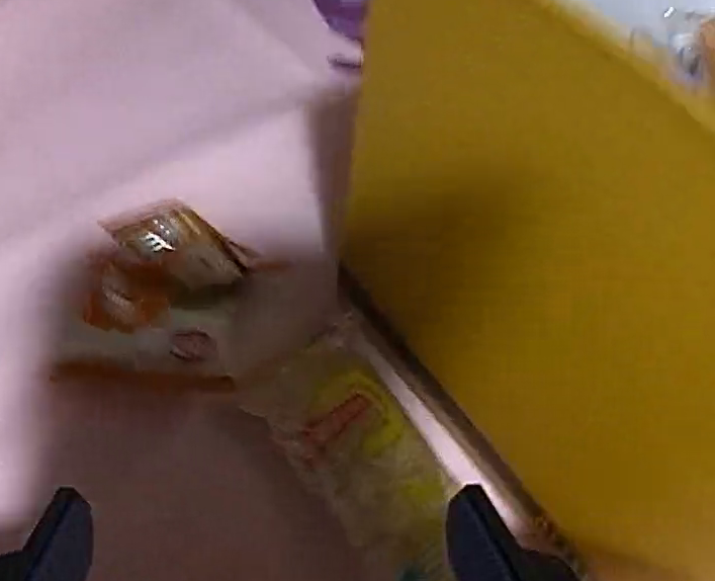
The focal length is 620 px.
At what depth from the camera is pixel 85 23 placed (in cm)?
25.4

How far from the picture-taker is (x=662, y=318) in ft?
0.25

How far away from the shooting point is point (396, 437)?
0.504ft

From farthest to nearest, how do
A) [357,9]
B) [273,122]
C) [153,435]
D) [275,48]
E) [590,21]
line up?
[357,9]
[275,48]
[273,122]
[153,435]
[590,21]

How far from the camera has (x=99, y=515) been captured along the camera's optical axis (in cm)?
13.7

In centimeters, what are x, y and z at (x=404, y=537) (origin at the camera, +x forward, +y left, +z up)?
(14.2, -1.2, -5.9)

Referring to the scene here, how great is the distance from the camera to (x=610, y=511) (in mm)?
105

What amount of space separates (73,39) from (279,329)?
18.3 centimetres

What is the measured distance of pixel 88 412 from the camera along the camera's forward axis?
152 mm

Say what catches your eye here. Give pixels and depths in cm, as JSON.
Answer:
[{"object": "yellow box", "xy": [633, 384], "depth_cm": 8.6}, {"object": "yellow-printed packet", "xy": [362, 474], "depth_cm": 14.9}]

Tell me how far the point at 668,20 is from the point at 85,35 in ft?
0.78

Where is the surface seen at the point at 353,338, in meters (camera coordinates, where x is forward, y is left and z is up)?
(0.167, 0.001, -0.013)

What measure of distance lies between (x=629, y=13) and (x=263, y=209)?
12.6cm

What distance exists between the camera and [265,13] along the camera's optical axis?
268 mm

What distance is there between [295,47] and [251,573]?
0.21 meters

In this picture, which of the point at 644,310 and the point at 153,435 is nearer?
the point at 644,310

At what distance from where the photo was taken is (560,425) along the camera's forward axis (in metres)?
0.11

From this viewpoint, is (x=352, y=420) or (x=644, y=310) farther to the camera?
(x=352, y=420)
